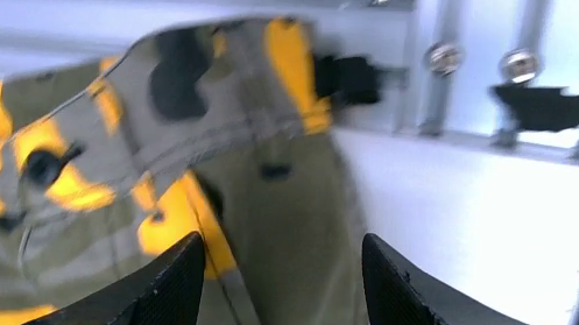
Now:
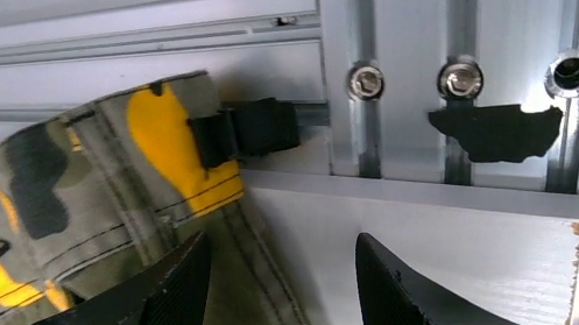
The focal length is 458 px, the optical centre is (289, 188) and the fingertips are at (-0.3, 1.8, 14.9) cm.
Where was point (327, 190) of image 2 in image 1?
[395, 140]
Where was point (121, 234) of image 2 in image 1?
[250, 129]
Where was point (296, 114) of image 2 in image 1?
[382, 74]
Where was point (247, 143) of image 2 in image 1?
[347, 86]
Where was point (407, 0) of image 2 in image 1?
out of view
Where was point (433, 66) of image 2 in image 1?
[499, 52]
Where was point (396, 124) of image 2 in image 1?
[461, 93]
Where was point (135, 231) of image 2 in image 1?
[261, 129]
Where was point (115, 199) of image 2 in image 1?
[250, 100]
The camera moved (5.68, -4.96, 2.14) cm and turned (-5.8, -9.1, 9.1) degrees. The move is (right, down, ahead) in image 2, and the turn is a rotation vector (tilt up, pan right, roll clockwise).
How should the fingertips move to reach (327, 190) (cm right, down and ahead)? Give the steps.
In image 1: (395, 140)
Lens distortion: small
With the camera's turn undone = (395, 140) rotated by (5.8, 9.1, -9.1) degrees = (464, 65)
Disparity in x = 464 - 327 = 137 px
Pixels from centre = 464 - 289 = 175 px
Depth = (focal length · move right - pixels from centre · move ahead) / disparity = (458 · 5.68 - 175 · 2.14) / 137 = (2601.44 - 374.5) / 137 = 2226.94 / 137 = 16.3 cm
Right of the camera = (x - centre x) · depth / focal length = (327 - 289) · 16.3 / 458 = 1.4 cm
Down from the camera = (y - centre y) · depth / focal length = (190 - 188) · 16.3 / 458 = 0.1 cm
From the fingertips = (right, down, depth) - fingertips = (1.4, 0.1, 16.3) - (-0.3, 1.8, 14.9) = (1.7, -1.7, 1.4) cm
Would the fingertips close on that exact spot? no
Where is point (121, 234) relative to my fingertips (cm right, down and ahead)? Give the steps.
In image 1: (250, 129)
Lens distortion: small
With the camera's turn undone = (250, 129) rotated by (5.8, 9.1, -9.1) degrees = (310, 83)
Disparity in x = 310 - 121 = 189 px
Pixels from centre = 310 - 289 = 21 px
Depth = (focal length · move right - pixels from centre · move ahead) / disparity = (458 · 5.68 - 21 · 2.14) / 189 = (2601.44 - 44.94) / 189 = 2556.5 / 189 = 13.5 cm
Right of the camera = (x - centre x) · depth / focal length = (121 - 289) · 13.5 / 458 = -5.0 cm
Down from the camera = (y - centre y) · depth / focal length = (234 - 188) · 13.5 / 458 = 1.4 cm
From the fingertips = (right, down, depth) - fingertips = (-5.0, 1.4, 13.5) - (-0.3, 1.8, 14.9) = (-4.7, -0.4, -1.4) cm
Would the fingertips close on that exact spot? maybe
